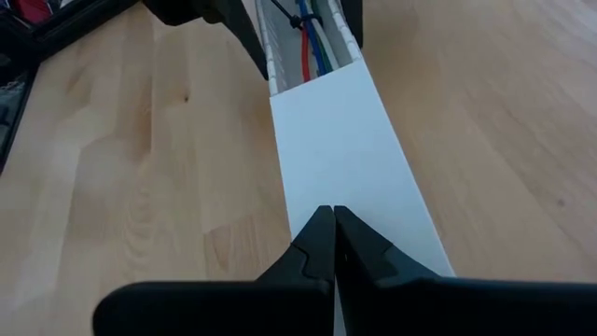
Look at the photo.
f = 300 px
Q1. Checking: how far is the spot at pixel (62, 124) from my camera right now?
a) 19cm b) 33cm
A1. b

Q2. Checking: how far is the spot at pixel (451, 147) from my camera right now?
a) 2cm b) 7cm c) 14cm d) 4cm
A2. c

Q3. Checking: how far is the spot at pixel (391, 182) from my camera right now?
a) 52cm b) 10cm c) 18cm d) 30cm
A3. b

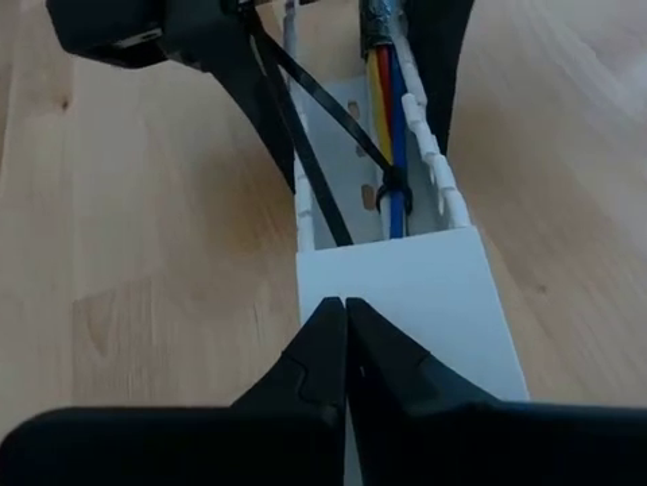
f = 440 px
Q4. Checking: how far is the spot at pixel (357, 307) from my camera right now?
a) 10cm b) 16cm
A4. a

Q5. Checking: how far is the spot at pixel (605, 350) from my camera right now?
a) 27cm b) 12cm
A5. b

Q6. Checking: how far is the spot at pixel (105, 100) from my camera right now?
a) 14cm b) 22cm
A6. b

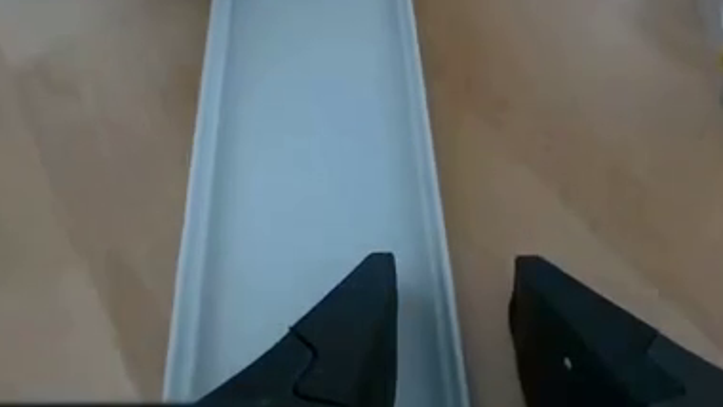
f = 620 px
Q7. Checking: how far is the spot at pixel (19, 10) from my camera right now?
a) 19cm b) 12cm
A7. a

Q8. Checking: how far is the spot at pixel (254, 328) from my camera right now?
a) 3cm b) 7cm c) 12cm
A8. c

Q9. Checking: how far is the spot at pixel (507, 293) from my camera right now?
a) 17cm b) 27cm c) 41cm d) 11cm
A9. d

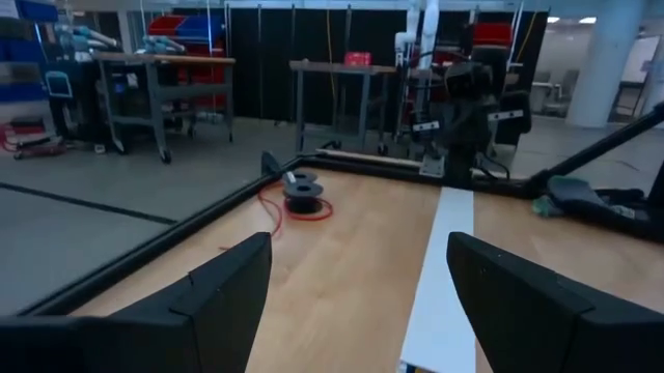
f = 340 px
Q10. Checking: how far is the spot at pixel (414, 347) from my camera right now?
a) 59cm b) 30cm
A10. b

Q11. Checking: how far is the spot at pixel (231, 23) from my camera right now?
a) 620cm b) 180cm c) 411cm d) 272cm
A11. c

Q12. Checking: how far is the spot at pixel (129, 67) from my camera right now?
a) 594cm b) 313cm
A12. b

